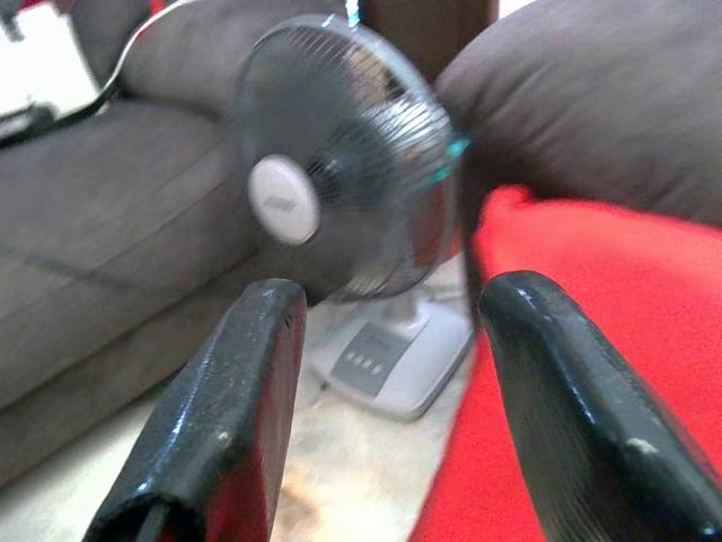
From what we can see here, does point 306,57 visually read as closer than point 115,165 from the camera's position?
Yes

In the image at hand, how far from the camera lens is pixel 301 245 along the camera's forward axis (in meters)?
0.546

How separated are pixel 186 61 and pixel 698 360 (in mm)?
779

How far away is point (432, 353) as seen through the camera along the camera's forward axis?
30.50 inches

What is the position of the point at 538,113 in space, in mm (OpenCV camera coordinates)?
(118, -104, 304)

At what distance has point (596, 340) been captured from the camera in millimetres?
69

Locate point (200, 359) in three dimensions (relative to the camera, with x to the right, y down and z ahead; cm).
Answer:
(-2.4, 1.3, 6.7)

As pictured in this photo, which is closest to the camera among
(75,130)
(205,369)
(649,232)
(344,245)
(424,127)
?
(205,369)

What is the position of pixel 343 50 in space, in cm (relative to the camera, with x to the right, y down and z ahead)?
(-1.8, -21.7, 45.3)

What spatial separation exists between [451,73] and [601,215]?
0.159 metres

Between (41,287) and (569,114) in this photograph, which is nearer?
(569,114)

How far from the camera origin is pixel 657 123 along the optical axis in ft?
0.874

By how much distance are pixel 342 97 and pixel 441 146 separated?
0.111m

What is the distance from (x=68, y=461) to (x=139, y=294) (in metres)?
0.371

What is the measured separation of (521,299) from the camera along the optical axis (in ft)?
0.286

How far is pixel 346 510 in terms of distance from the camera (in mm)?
644

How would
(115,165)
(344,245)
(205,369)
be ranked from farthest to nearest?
1. (115,165)
2. (344,245)
3. (205,369)

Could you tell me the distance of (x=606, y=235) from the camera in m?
0.268

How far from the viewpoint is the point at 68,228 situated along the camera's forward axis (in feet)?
1.909

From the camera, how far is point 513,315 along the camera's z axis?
0.088m

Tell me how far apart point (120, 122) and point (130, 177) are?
166mm

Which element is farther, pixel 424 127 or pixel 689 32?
pixel 424 127

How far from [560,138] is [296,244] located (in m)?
0.332
